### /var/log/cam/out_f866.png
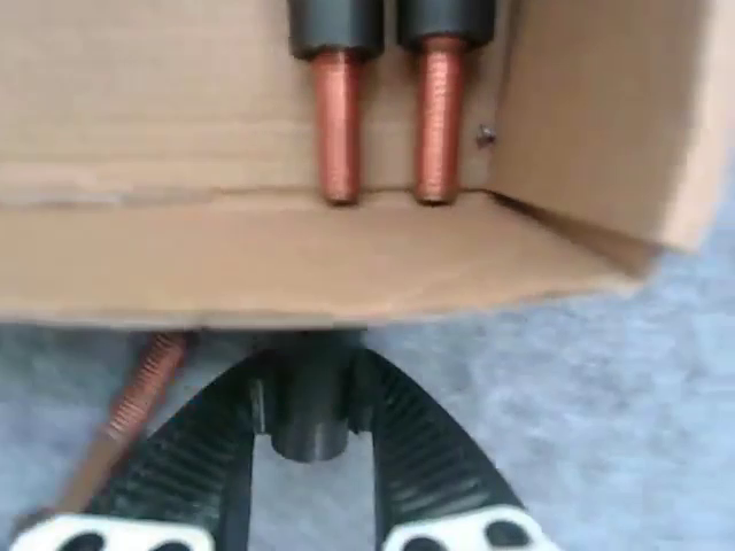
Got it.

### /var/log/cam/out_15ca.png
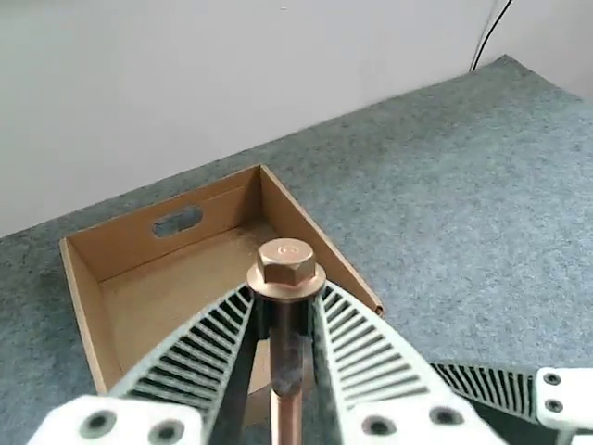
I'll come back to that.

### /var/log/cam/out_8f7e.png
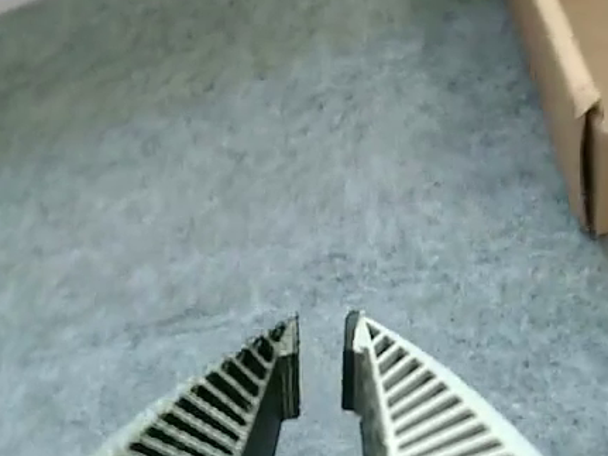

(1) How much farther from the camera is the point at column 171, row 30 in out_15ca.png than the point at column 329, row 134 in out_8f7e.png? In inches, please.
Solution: 3.8 in.
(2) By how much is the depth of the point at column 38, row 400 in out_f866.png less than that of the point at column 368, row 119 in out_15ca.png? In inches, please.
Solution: 17.7 in.
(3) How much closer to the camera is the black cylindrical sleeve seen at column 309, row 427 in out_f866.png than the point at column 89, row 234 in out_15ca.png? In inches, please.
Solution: 9.1 in.
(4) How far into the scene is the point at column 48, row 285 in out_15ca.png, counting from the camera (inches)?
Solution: 15.7 in.
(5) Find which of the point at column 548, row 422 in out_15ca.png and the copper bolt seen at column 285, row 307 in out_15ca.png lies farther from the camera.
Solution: The point at column 548, row 422 in out_15ca.png.
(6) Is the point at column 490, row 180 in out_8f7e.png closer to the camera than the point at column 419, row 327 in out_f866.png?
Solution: No.
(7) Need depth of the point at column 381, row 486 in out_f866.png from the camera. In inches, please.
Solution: 3.4 in.
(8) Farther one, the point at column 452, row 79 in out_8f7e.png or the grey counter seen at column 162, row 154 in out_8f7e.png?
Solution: The grey counter seen at column 162, row 154 in out_8f7e.png.
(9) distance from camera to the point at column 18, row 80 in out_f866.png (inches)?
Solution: 4.3 in.
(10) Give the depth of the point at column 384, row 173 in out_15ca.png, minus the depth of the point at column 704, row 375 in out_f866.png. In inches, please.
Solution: 14.9 in.
